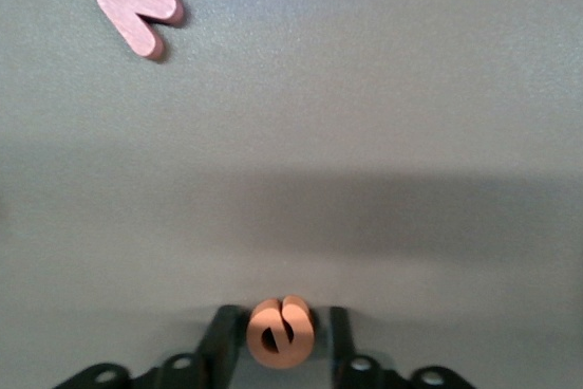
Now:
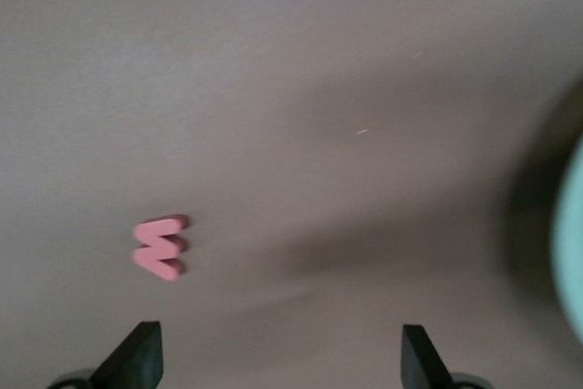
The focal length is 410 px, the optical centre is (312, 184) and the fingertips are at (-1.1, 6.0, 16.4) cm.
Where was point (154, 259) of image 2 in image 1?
[132, 10]
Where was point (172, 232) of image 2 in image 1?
out of view
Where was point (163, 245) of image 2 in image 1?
out of view
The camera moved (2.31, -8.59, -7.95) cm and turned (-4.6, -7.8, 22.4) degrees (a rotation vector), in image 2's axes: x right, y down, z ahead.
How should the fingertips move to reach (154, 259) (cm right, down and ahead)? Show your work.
Match in image 1: (132, 10)
Lens distortion: small
Corrected for the turn = (132, 10) rotated by (4.6, 7.8, -22.4) degrees = (134, 52)
Shift in y = 52 − 259 = -207 px
Pixels from centre = 52 − 184 = -132 px
Depth = (focal length × move down − pixels from centre × move ahead) / shift = (410 × (-8.59) − (-132) × (-7.95)) / (-207) = (-3521.9 − 1049.4) / (-207) = -4571.3 / (-207) = 22.1 cm
Right of the camera = (x − centre x) × depth / focal length = (154 − 312) × 22.1 / 410 = -8.5 cm
Down from the camera = (y − centre y) × depth / focal length = (259 − 184) × 22.1 / 410 = 4.0 cm
Offset = (right, down, depth) − fingertips = (-8.5, 4.0, 22.1) − (-1.1, 6.0, 16.4) = (-7.4, -2.0, 5.7) cm
Between the fingers? no
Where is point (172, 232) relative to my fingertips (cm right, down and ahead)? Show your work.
Match in image 1: out of view, so can't triangulate
Estimated depth ≈ 21.4 cm
Right of the camera = (x − centre x) × depth / focal length = (172 − 312) × 21.4 / 410 = -7.3 cm
Down from the camera = (y − centre y) × depth / focal length = (232 − 184) × 21.4 / 410 = 2.5 cm
Offset = (right, down, depth) − fingertips = (-7.3, 2.5, 21.4) − (-1.1, 6.0, 16.4) = (-6.2, -3.5, 5.0) cm
Between the fingers? no
